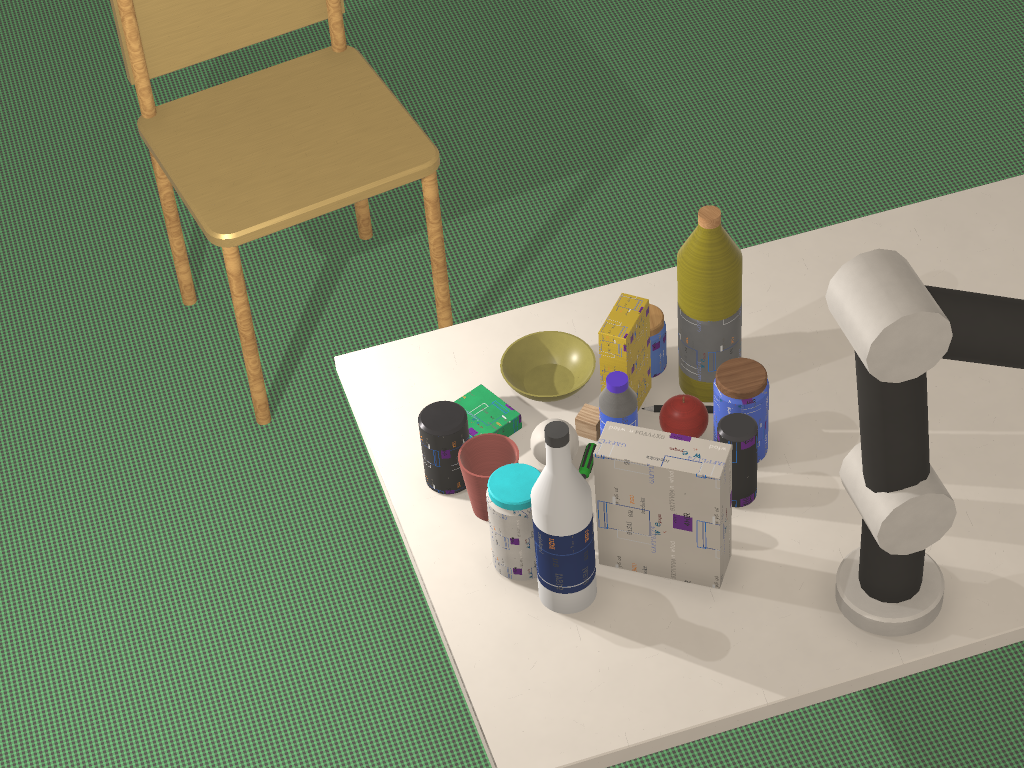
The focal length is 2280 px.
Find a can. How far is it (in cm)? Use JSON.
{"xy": [443, 445], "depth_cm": 302.8}
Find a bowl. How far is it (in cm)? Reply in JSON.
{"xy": [548, 365], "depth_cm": 326.2}
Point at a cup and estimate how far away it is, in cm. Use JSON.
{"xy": [482, 464], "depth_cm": 306.4}
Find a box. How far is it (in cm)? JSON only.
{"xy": [627, 344], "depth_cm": 306.3}
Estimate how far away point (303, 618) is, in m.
3.859
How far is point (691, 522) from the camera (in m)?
2.876
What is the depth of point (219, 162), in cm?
402.2
